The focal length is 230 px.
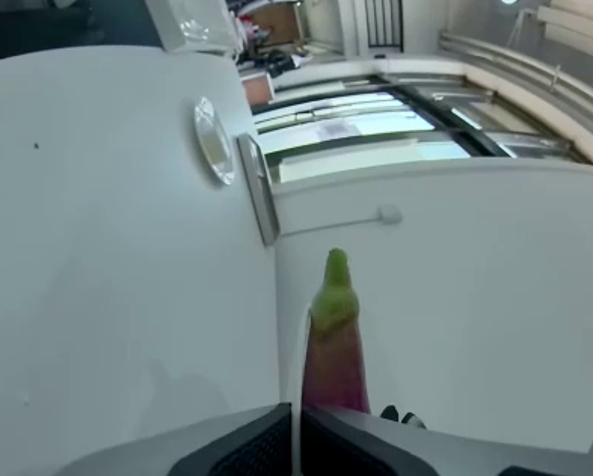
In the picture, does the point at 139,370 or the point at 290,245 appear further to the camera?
the point at 290,245

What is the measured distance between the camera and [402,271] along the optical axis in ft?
2.762

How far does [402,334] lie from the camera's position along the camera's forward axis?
0.696 meters

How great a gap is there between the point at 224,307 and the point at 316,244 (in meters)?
0.689

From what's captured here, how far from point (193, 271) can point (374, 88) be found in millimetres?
4194

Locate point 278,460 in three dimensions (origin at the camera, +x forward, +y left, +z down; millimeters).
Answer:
(67, 7, 92)

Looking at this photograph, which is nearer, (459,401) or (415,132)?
(459,401)

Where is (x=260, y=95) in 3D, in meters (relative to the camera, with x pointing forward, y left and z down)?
(3.456, 0.540, -2.268)

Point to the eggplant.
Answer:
(337,351)

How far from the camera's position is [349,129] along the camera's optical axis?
8.402 ft

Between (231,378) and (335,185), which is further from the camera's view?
(335,185)

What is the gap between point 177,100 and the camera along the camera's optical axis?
28.6 cm

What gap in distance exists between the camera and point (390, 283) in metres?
0.818

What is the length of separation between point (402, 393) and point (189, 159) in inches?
32.12

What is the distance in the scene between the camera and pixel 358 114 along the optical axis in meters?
2.801

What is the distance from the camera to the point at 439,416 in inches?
20.10

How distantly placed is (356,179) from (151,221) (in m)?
1.133

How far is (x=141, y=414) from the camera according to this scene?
11.6 cm
